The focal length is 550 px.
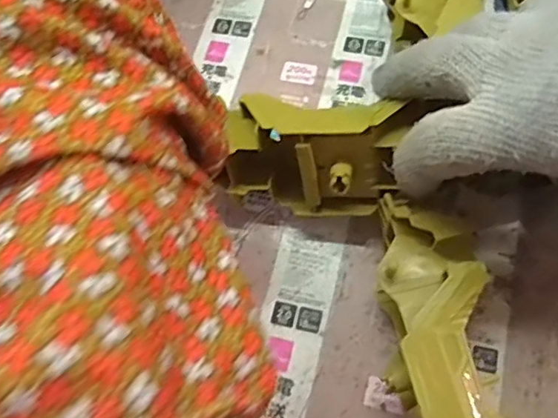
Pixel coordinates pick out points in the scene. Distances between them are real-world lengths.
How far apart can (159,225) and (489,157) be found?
0.431ft

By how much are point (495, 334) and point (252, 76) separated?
22.5 cm

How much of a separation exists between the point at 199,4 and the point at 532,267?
0.291 metres

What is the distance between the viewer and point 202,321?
185mm

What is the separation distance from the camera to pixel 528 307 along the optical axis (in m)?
0.293

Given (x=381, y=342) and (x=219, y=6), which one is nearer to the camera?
(x=381, y=342)

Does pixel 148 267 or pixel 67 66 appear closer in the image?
pixel 148 267

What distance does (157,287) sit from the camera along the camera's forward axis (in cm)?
17.3

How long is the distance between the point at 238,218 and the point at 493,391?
0.565 ft

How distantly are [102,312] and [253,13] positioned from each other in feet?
0.989

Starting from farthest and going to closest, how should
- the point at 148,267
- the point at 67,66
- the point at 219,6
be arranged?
the point at 219,6, the point at 67,66, the point at 148,267

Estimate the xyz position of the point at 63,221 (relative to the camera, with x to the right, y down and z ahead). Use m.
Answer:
(-0.063, 0.004, 0.166)

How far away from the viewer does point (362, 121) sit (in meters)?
0.268

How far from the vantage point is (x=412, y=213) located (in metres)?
0.265

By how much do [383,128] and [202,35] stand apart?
0.566 feet

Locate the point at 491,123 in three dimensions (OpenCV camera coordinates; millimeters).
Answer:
(85, -34, 216)

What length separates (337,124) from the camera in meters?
0.271

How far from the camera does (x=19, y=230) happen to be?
0.553 ft

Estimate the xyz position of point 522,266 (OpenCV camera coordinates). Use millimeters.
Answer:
(136, 32, 301)

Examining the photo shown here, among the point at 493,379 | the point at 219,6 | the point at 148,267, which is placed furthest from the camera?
the point at 219,6

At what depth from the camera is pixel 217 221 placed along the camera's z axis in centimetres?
21.4

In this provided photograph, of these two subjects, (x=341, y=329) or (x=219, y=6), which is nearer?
(x=341, y=329)

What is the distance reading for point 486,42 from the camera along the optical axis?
0.231m
